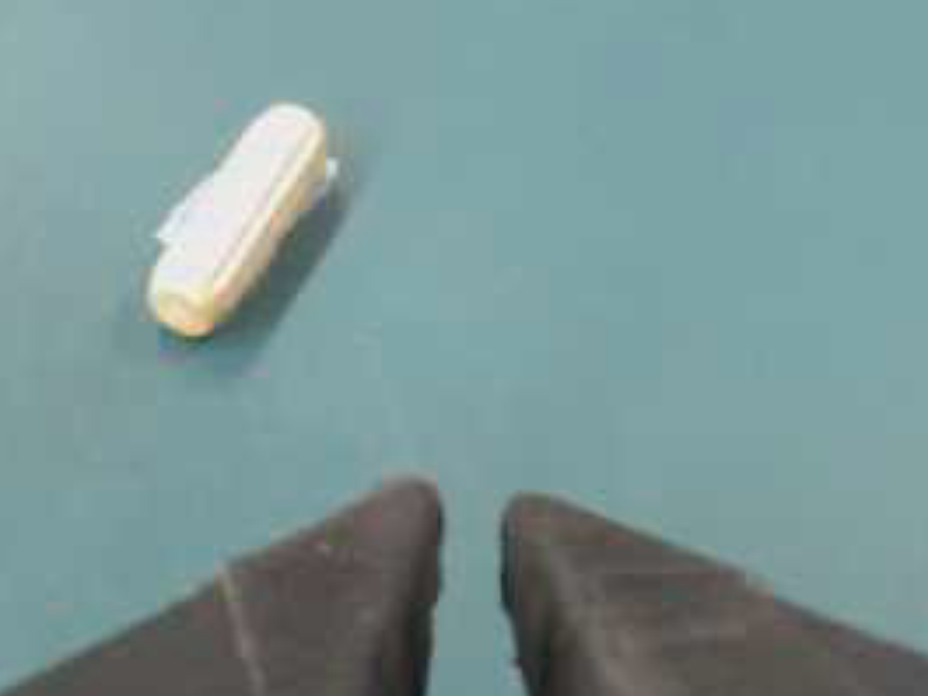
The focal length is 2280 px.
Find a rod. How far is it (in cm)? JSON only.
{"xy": [239, 225], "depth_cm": 20.7}
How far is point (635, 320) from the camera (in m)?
0.22
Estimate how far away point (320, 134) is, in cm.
21.5
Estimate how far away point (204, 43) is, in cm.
22.3
